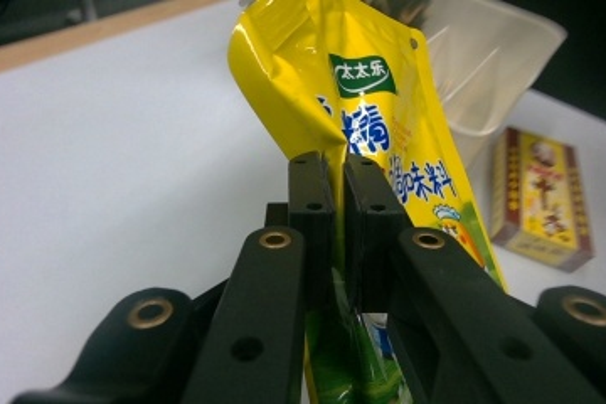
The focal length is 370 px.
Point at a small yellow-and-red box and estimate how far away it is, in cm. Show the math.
Pixel: (542, 197)
Edges: (493, 198), (584, 200)
Span in the image = √((584 - 493)² + (200 - 198)²) = 91 px
Real span ≈ 6.5 cm
Distance from the camera = focal length × real span / span in the image = 370 × 6.5 / 91 = 26.4 cm
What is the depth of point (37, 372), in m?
0.166
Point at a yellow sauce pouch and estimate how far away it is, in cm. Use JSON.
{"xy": [372, 127], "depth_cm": 13.4}
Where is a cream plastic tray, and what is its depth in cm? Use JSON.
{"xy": [492, 58], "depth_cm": 31.7}
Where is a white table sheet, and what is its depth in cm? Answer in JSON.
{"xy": [105, 169], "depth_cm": 25.1}
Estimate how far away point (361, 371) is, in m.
0.099
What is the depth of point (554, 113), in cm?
39.5
